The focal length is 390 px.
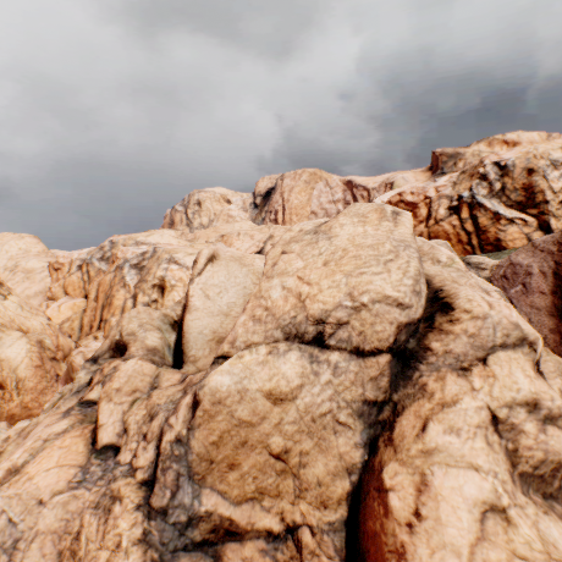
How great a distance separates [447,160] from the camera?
248 feet

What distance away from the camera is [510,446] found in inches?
143

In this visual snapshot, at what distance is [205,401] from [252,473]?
1009 millimetres

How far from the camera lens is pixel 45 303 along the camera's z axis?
6583cm

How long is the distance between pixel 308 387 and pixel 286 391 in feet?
0.87

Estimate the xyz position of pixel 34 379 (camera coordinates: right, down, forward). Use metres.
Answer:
(-19.03, 7.44, 32.74)

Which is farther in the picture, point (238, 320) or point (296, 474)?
point (238, 320)

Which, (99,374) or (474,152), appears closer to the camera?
(99,374)

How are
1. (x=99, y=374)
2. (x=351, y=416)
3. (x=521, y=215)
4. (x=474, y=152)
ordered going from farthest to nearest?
(x=474, y=152) → (x=521, y=215) → (x=99, y=374) → (x=351, y=416)

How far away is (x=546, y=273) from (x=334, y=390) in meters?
4.26

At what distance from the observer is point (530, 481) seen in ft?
11.6

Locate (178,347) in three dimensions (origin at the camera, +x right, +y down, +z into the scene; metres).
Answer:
(-2.42, 1.55, 9.84)

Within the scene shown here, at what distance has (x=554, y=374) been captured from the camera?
5.28 meters

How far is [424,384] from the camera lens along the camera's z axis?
4.28 meters

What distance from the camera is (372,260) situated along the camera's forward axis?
4871 mm

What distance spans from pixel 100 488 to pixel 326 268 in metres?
4.18

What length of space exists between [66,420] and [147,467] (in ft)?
7.09

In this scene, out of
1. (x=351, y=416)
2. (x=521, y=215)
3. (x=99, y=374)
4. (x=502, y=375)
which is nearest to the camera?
(x=502, y=375)

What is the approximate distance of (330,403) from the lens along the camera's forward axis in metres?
4.66

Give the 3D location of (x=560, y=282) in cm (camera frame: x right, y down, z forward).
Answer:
(441, 2, 593)

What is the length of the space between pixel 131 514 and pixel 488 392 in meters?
4.32

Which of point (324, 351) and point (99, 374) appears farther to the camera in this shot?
point (99, 374)

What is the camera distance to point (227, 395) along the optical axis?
496cm
